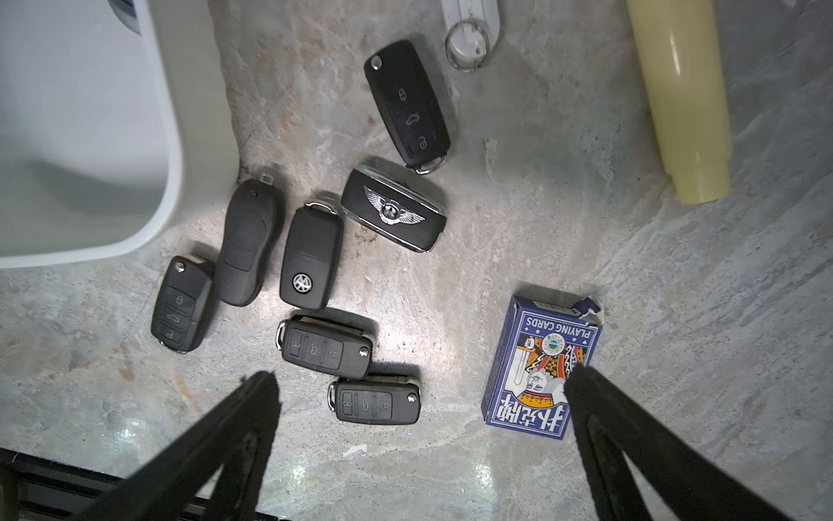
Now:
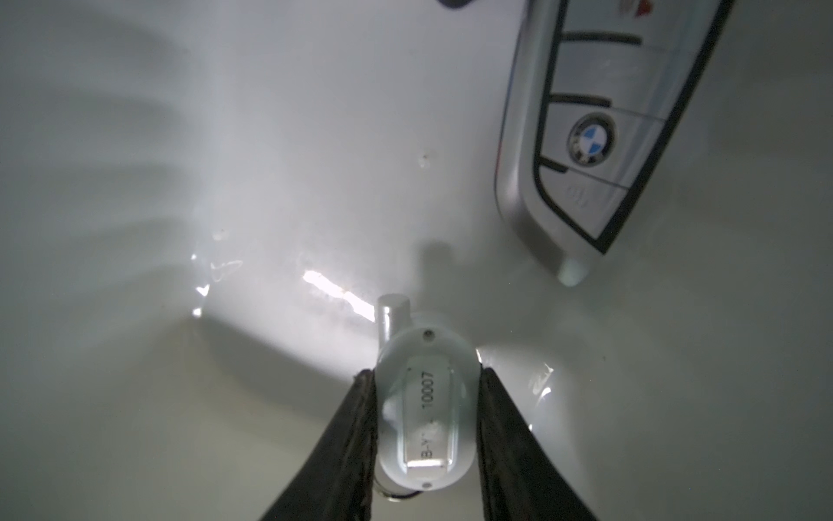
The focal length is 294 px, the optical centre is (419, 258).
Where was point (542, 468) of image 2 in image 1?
on the gripper
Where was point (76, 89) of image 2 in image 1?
out of view
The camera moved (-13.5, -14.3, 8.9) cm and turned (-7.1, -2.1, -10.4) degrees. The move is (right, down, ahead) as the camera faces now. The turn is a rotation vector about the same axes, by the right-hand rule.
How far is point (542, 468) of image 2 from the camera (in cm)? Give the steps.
Match in image 1: it moves with the camera, so can't triangulate
Estimated depth ≈ 6.1 cm
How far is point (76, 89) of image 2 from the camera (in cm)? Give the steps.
Match in image 1: out of view, so can't triangulate
Estimated depth ≈ 8.3 cm
